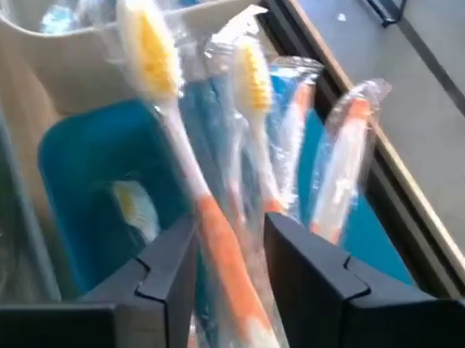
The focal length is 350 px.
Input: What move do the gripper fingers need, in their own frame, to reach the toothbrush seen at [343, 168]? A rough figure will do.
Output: Right: 0.05 metres; up: 0.00 metres; forward: 0.05 metres.
